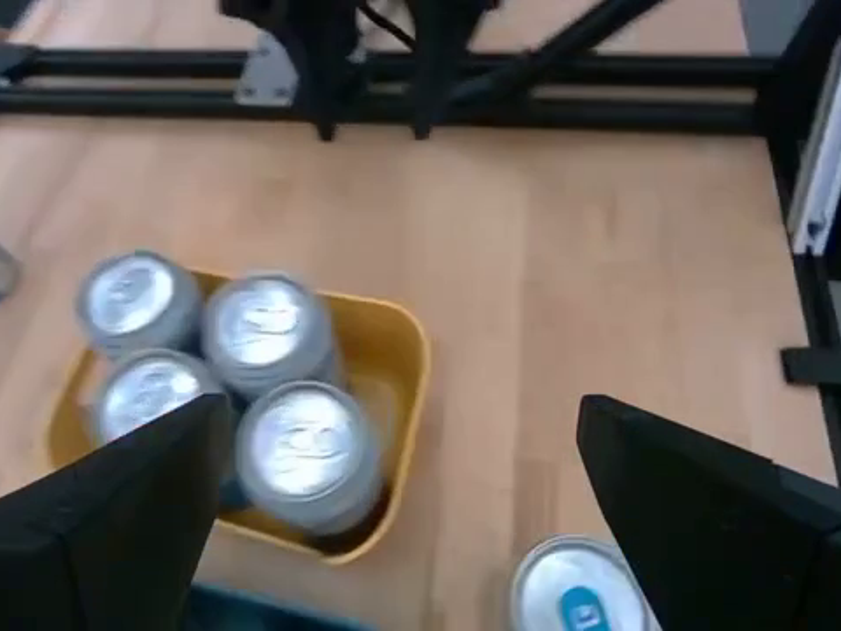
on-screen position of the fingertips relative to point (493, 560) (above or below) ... Above.
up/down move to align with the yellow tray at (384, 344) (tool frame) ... 3 inches down.
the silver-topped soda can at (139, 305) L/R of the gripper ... Left.
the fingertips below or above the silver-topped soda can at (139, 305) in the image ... Below.
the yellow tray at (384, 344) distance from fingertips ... 10 inches.
